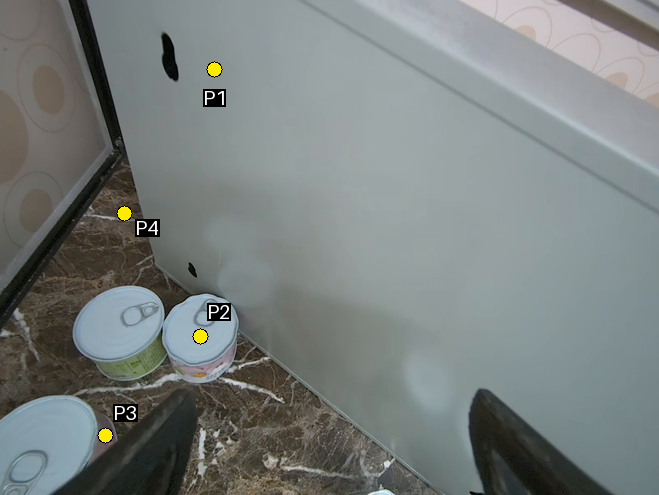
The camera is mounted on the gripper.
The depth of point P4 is 42.3 centimetres.
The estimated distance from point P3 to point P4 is 29.0 centimetres.
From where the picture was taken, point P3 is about 24.8 centimetres away.
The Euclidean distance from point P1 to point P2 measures 24.0 centimetres.
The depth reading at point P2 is 29.6 centimetres.
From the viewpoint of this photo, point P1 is 15.6 centimetres away.
